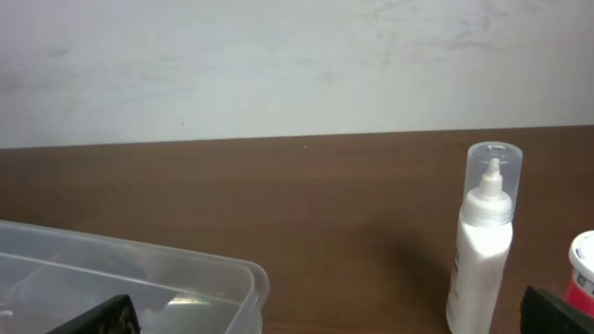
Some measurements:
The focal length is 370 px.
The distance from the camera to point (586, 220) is 36 cm.
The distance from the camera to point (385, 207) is 42 cm.
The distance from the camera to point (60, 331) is 7 cm.
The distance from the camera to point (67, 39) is 63 cm.
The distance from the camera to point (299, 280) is 34 cm.
